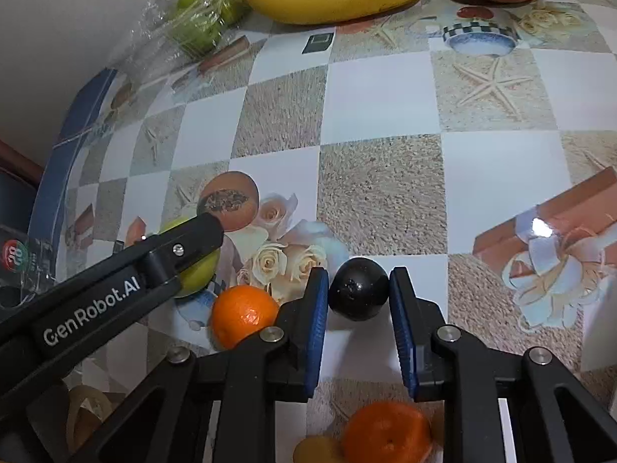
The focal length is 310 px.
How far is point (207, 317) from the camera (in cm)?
16.3
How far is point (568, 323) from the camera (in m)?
0.108
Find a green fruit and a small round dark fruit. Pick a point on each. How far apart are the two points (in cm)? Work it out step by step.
Green fruit: at (196, 277), depth ≈ 14.2 cm
Small round dark fruit: at (360, 286), depth ≈ 11.4 cm
Gap in the image plane ≈ 8.5 cm
Depth gap = 14.2 − 11.4 = 2.8 cm
Total distance = √(gap in the image plane² + depth gap²) = √(8.5² + 2.8²) = 8.9 cm
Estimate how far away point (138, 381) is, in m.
0.161
